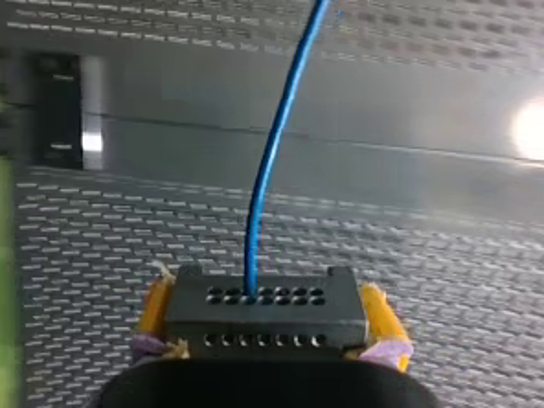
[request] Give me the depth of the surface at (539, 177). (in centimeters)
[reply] 46.2cm, roughly.
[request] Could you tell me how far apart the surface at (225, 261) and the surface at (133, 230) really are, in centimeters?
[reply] ~9.0cm
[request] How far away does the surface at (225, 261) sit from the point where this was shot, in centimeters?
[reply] The surface at (225, 261) sits about 50.4cm away.
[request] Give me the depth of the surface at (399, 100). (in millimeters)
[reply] I'd estimate 459mm.
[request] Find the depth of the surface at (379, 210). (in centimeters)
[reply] I'd say 48.1cm.
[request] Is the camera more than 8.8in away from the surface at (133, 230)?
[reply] yes
